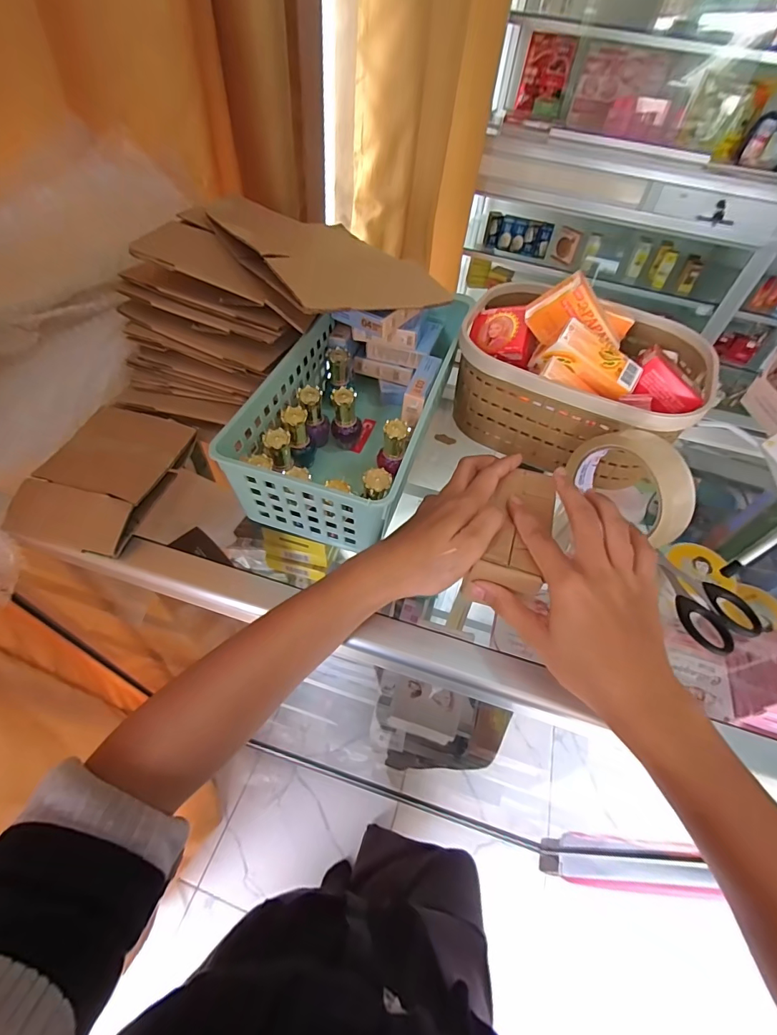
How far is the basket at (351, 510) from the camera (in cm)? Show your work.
Endpoints: (458, 296), (353, 554)
True size ≈ 26.0 cm
Size in the image = sqrt((458 - 353)^2 + (554 - 296)^2) = 279 px
Focal length ≈ 430 px
Depth = focal length * true size / size in the image = 430 * 26.0 / 279 = 40.1 cm
